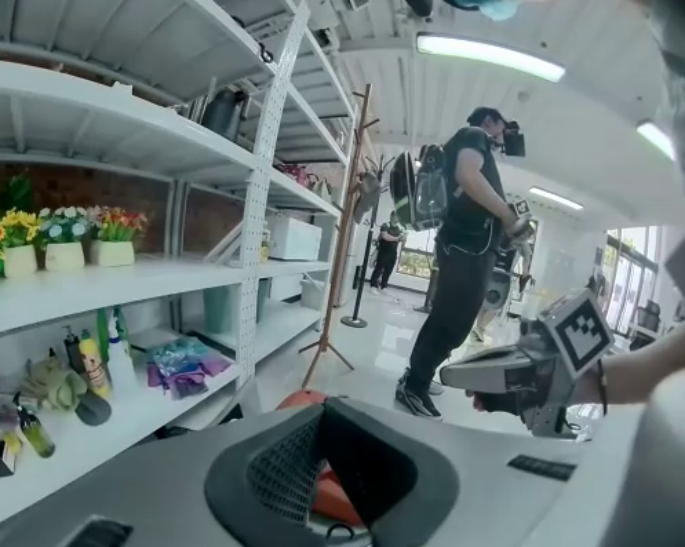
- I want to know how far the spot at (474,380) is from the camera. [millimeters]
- approximately 196 mm
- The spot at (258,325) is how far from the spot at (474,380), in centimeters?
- approximately 124.8 cm
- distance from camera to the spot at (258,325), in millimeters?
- approximately 1220 mm
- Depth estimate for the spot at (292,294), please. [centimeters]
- approximately 241.7 cm
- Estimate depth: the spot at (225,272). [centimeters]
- approximately 65.4 cm
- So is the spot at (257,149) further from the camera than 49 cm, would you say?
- yes
